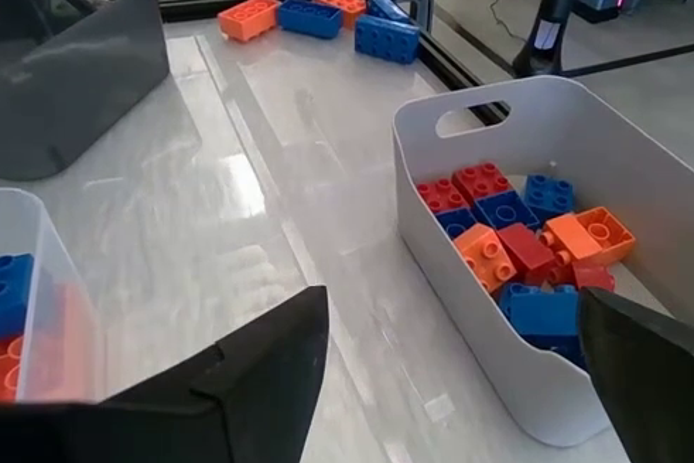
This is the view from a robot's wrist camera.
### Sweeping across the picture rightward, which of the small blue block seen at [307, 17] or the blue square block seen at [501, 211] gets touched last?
the blue square block

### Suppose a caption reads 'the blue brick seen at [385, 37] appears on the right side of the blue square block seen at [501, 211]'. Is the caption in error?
yes

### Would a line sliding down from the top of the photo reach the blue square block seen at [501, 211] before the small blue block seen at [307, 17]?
no

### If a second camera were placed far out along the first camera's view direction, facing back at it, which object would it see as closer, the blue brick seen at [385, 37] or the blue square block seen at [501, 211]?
the blue brick

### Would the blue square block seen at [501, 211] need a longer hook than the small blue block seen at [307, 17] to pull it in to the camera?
no

